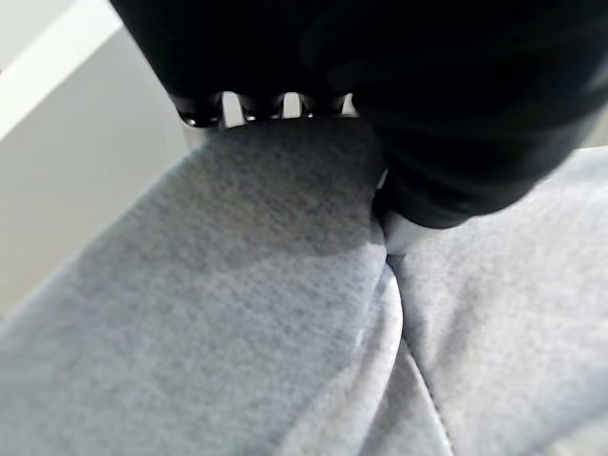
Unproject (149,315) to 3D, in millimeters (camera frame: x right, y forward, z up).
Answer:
(-45, 83, -20)

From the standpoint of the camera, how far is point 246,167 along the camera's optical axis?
0.320ft

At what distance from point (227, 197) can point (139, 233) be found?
28mm

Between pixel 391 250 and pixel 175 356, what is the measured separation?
0.263 feet

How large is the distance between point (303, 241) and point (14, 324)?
8.1 centimetres

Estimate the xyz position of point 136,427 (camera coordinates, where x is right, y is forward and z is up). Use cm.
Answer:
(-4.4, 7.5, -4.6)

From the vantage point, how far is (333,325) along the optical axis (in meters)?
0.093

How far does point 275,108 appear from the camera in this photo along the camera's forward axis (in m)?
0.101

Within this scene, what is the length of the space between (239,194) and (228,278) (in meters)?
0.027

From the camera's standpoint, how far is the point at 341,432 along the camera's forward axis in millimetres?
95

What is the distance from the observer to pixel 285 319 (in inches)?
3.54

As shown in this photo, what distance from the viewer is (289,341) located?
9.0 centimetres

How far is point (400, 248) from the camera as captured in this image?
111 millimetres

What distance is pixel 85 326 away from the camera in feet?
0.264

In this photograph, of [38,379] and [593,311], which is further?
[593,311]

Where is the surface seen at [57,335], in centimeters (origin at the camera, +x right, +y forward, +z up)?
(-6.7, 7.8, -2.4)

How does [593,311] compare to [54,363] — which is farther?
[593,311]

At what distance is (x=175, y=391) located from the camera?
3.14 inches
